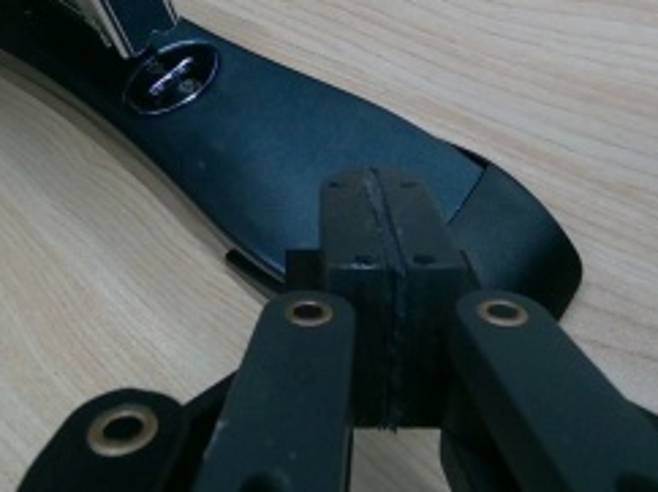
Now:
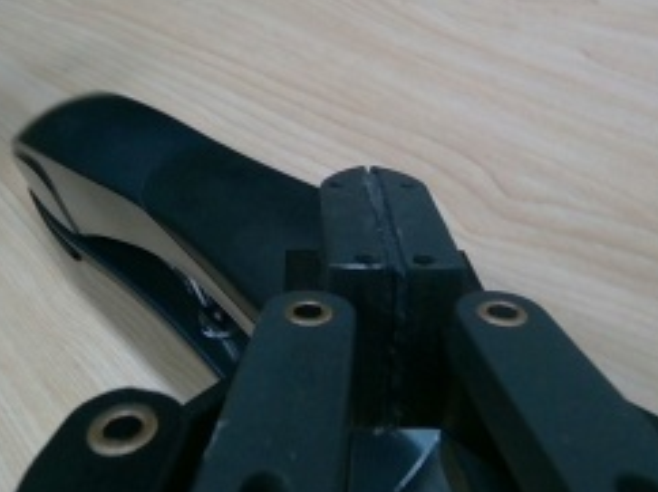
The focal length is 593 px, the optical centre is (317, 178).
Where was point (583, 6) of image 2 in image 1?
out of view
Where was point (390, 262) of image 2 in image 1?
on the gripper
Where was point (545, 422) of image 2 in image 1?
on the gripper
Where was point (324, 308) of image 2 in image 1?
on the gripper
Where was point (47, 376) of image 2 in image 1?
out of view
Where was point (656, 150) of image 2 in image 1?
out of view
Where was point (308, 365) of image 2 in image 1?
on the gripper
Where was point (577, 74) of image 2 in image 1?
out of view
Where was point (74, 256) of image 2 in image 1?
out of view
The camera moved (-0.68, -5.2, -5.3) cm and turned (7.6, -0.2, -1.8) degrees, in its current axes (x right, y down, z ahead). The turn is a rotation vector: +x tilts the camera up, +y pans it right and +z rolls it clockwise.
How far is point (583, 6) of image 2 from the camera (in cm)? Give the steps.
Match in image 1: out of view, so can't triangulate
Estimated depth ≈ 33.7 cm
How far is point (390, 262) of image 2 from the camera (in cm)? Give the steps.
Match in image 1: it moves with the camera, so can't triangulate
Estimated depth ≈ 7.6 cm
